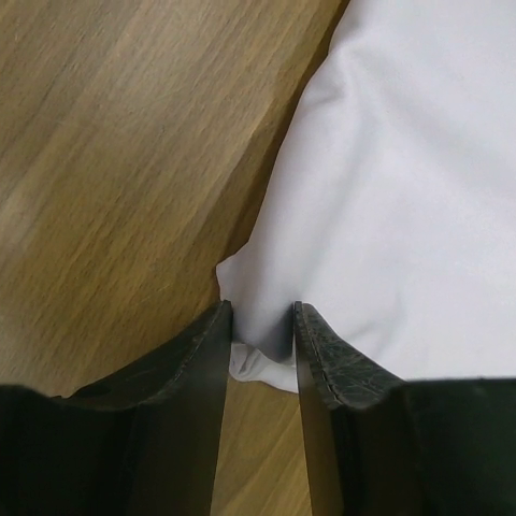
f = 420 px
* **the white t-shirt seen at 448,194 side-to-side offset:** right: 3.2 in
* **depth reading for the white t-shirt seen at 448,194:** 7.4 in
